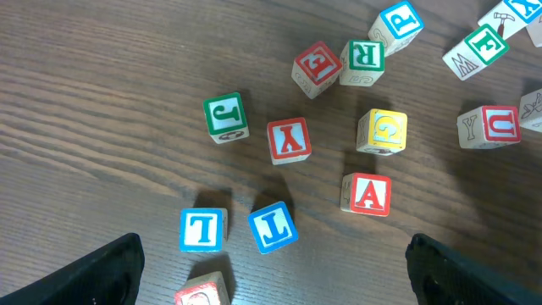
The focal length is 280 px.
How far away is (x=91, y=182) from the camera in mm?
233

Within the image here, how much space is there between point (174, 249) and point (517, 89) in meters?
0.345

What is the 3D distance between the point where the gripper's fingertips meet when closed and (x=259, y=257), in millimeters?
142

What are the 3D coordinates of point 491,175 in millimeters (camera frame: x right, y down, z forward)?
(195, 21, 243)

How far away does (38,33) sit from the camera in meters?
0.256

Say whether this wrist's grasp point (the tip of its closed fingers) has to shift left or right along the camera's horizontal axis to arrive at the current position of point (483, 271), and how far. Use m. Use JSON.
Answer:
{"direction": "right", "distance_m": 0.054}

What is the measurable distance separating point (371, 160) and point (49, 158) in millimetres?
281

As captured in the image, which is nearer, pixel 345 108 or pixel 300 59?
pixel 300 59

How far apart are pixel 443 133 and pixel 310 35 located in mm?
153

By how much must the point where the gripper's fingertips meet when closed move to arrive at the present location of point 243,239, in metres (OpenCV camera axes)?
(-0.024, 0.038, 0.133)

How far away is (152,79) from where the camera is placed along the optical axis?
251 millimetres

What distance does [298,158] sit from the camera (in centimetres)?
22.1

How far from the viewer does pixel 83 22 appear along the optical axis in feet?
0.851

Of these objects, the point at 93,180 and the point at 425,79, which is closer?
the point at 93,180

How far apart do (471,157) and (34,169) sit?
1.260ft

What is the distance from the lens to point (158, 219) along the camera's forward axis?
23.0 cm

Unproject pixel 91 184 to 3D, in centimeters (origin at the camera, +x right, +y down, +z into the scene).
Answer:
(-15.5, 2.7, 23.3)

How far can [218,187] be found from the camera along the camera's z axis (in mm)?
235

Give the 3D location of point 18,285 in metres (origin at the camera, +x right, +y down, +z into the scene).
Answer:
(-0.203, 0.105, 0.218)

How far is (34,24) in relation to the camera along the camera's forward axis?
0.846 feet

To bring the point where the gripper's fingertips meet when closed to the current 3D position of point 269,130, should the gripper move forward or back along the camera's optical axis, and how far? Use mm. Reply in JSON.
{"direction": "forward", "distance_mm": 119}

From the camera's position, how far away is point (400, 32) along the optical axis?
0.231 meters

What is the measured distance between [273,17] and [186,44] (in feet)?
0.287

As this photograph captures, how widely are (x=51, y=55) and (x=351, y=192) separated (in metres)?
0.295

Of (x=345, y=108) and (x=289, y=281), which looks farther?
(x=345, y=108)
